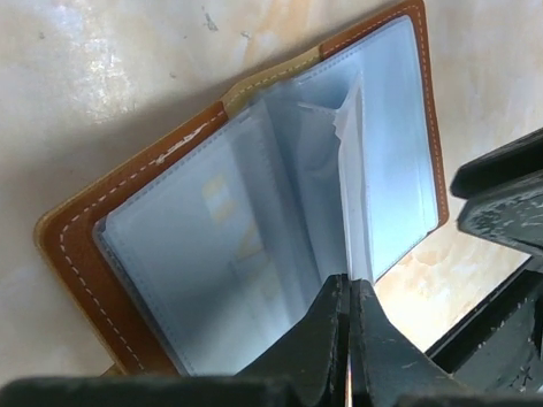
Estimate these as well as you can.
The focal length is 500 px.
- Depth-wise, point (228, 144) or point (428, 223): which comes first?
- Point (228, 144).
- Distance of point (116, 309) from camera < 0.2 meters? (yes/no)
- Yes.
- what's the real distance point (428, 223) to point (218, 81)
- 0.122 meters.
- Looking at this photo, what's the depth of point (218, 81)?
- 0.146 meters.
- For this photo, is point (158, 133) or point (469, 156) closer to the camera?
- Point (158, 133).
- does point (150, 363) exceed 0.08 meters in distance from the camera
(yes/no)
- Yes.
